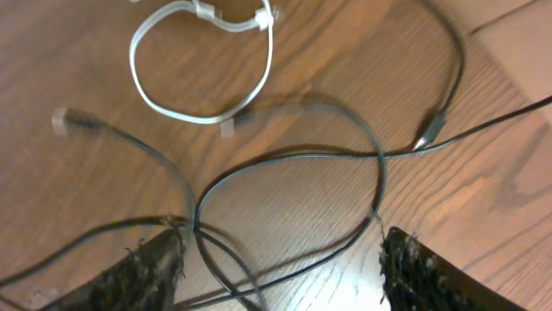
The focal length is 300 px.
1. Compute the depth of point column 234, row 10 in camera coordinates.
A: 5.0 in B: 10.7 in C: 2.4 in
B
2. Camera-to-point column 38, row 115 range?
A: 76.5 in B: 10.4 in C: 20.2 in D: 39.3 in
B
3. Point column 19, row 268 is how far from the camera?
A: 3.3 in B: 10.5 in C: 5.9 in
B
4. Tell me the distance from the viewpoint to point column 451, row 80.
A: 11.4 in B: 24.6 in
A
